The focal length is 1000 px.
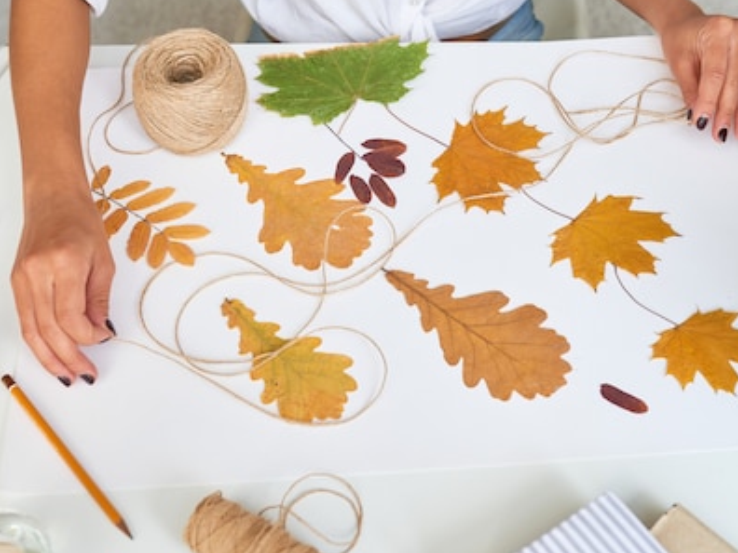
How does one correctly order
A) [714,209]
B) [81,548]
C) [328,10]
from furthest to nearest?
[328,10]
[714,209]
[81,548]

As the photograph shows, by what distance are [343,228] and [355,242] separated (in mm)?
18

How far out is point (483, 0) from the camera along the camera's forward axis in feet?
3.43

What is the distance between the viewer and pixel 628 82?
899 mm

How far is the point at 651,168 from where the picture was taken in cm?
84

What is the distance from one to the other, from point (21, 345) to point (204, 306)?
0.14 m

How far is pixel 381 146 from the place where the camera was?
0.87 meters

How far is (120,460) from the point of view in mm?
717

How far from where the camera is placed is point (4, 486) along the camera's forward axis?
710mm

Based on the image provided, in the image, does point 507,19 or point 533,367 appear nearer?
point 533,367

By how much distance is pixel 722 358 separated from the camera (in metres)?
0.74

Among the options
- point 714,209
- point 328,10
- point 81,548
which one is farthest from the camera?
point 328,10

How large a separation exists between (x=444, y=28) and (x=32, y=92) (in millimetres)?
443

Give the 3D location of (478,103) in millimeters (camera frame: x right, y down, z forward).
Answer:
(98, -156, 891)

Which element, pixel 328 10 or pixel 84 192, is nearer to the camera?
pixel 84 192

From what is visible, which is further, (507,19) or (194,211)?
(507,19)

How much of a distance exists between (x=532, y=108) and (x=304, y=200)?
0.73 feet

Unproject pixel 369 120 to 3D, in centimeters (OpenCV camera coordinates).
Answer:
(0, -14, 88)

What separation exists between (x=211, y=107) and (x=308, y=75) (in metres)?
0.13

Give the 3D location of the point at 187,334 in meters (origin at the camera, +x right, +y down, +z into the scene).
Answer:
(-0.14, 0.04, 0.77)

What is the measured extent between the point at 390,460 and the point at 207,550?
14 centimetres

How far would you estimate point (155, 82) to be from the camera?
80 centimetres

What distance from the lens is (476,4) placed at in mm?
1044
